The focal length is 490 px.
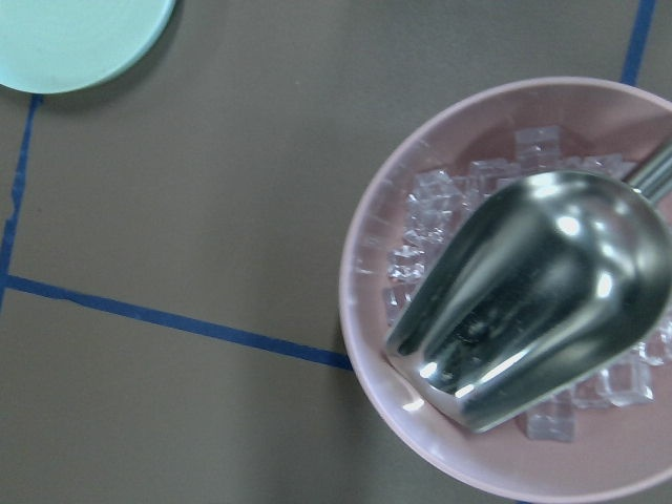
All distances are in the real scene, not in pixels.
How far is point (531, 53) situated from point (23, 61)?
1.176ft

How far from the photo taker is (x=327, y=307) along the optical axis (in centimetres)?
33.4

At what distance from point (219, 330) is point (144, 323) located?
0.06m

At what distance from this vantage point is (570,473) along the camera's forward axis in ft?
0.81

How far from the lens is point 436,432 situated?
10.25 inches

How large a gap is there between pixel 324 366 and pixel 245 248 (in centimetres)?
9.9

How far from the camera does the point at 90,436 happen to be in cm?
35.4

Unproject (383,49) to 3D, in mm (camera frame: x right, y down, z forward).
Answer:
(31, -136, 328)

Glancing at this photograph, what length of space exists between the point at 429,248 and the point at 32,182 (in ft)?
0.96

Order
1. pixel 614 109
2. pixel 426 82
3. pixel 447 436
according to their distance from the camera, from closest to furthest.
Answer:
pixel 614 109 < pixel 447 436 < pixel 426 82

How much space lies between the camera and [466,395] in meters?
0.26

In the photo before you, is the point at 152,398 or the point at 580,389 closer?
the point at 580,389

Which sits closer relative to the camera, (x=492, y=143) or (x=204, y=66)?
(x=492, y=143)

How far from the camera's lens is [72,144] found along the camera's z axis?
355 millimetres

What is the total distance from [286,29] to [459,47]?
0.389ft

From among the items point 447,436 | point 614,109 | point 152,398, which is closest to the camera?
point 614,109

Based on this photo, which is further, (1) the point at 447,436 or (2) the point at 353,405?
(2) the point at 353,405

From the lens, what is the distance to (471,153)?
0.916ft

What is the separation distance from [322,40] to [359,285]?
0.18m

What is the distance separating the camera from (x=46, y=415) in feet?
1.17

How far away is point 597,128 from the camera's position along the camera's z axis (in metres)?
0.26

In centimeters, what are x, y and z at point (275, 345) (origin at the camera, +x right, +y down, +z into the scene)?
(-4.3, 6.7, 33.8)

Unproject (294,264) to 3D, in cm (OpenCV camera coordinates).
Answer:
(-3.0, 0.9, 33.6)
